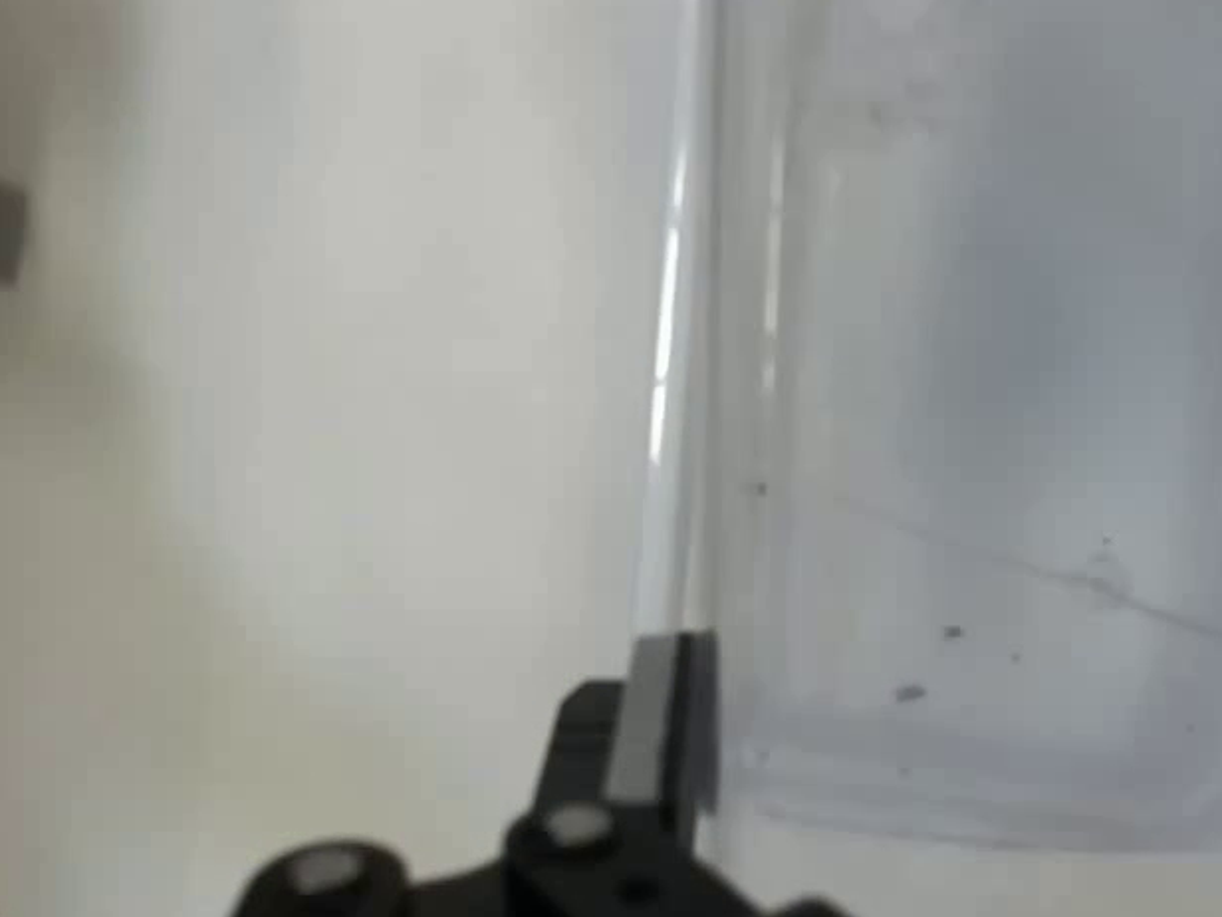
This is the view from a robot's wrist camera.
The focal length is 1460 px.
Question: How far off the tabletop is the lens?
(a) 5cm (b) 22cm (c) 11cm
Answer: b

